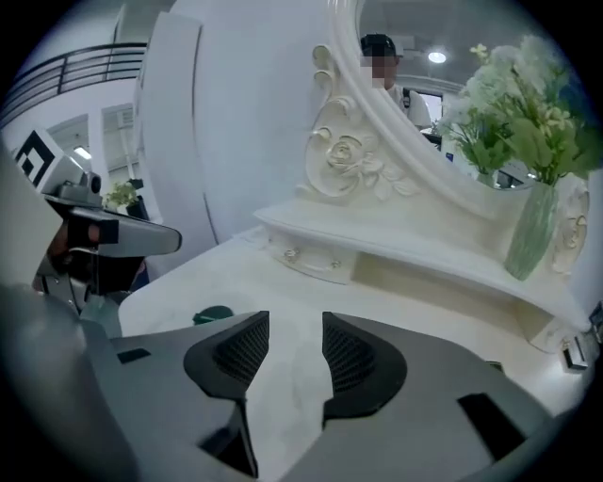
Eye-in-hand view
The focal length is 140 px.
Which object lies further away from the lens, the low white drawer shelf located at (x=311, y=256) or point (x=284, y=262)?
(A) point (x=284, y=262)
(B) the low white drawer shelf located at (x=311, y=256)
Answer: A
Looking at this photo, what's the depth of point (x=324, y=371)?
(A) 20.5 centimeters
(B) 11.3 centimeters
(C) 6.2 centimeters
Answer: B
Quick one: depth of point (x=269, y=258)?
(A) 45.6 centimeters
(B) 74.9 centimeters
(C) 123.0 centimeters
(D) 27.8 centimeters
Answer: D
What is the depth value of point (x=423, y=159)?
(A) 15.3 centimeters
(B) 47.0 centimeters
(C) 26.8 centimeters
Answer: A
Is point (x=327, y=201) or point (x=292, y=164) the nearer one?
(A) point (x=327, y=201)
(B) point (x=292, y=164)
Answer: A
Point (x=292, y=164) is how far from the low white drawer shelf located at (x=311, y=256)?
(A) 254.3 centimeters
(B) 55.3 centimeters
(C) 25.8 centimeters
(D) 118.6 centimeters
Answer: C
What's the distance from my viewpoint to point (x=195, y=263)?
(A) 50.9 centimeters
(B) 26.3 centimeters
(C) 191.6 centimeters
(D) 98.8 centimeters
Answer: B
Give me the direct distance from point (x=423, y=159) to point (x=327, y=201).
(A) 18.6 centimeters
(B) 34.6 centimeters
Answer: A
